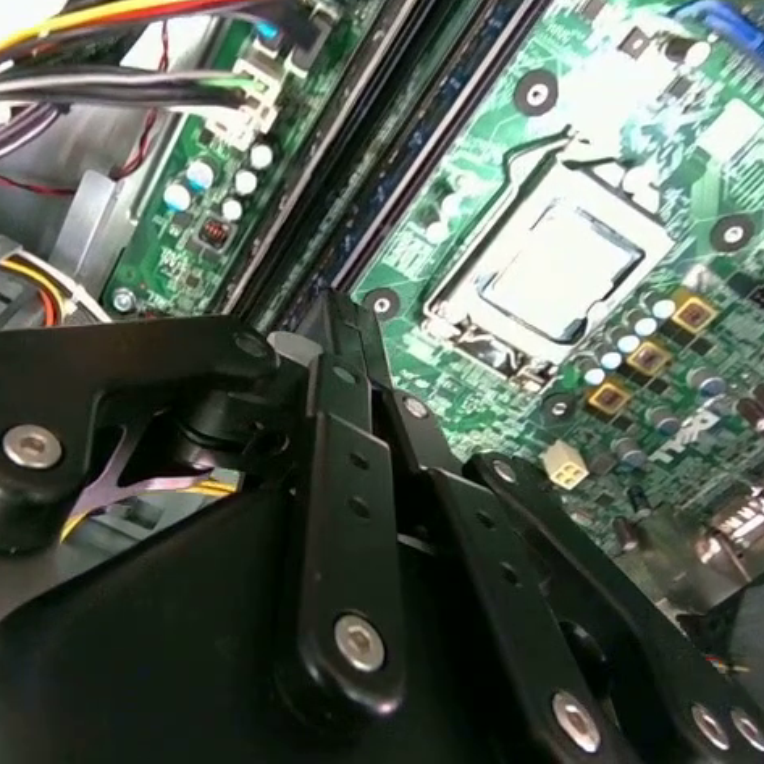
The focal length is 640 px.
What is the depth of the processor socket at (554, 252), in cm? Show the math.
Actual size ≈ 6.5 cm
Endpoints: (478, 356), (605, 184)
Apparent size = √((605 - 478)² + (356 - 184)²) = 214 px
Distance = focal length · actual size / apparent size = 640 · 6.5 / 214 = 19.4 cm
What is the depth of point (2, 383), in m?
0.081
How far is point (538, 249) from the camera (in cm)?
19.3
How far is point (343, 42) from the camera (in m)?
0.171
